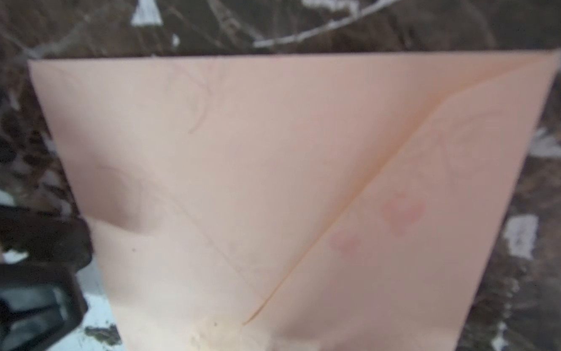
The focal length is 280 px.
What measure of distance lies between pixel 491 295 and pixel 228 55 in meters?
0.084

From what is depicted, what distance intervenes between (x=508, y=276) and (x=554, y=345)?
2.6 cm

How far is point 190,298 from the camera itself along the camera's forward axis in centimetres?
8.9

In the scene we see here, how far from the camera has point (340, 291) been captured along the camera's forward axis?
0.243ft

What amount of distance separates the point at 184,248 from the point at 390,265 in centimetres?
5.7

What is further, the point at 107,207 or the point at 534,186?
the point at 107,207

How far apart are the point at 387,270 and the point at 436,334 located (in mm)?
26

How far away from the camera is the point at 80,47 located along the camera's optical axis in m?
0.070

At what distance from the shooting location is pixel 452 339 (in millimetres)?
74

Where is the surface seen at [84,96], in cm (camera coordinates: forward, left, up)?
(7.4, 4.8, 1.8)

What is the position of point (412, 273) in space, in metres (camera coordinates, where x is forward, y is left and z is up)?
(0.068, -0.033, -0.023)

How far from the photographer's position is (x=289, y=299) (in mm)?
79

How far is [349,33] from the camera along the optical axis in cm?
5.7

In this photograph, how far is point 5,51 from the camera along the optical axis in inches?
2.97

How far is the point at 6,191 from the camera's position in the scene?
93mm

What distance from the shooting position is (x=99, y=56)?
70 mm

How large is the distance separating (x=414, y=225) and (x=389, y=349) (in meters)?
0.040

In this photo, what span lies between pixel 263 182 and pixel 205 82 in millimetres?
24

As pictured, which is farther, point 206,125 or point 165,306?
point 165,306

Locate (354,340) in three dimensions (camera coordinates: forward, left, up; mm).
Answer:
(80, -22, -46)
